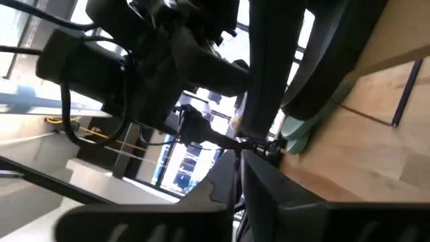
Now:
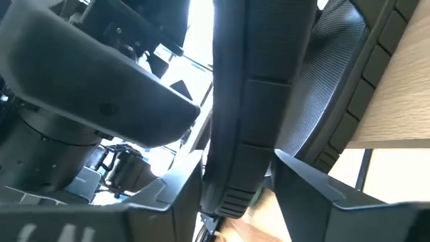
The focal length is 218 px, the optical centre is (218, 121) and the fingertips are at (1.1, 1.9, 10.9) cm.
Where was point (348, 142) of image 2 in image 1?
[346, 75]
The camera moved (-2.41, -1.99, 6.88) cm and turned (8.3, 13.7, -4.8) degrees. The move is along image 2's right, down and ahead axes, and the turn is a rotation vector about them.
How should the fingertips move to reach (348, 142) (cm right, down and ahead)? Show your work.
Match in image 1: (346, 75)
Lens distortion: small
Corrected for the turn = (346, 75) rotated by (-8.3, -13.7, 4.8) degrees = (284, 118)
Parallax in x = 284 - 348 = -64 px
Pixels from centre = 284 - 218 = 66 px
Depth = (focal length × move right - pixels from centre × move ahead) / parallax = (218 × (-2.41) - 66 × 6.88) / (-64) = (-525.38 - 454.08) / (-64) = -979.46 / (-64) = 15.3 cm
Right of the camera = (x - centre x) × depth / focal length = (348 - 218) × 15.3 / 218 = 9.1 cm
Down from the camera = (y - centre y) × depth / focal length = (142 - 121) × 15.3 / 218 = 1.5 cm
Offset = (right, down, depth) - fingertips = (9.1, 1.5, 15.3) - (1.1, 1.9, 10.9) = (8.0, -0.4, 4.4) cm
Would the fingertips close on that exact spot? no
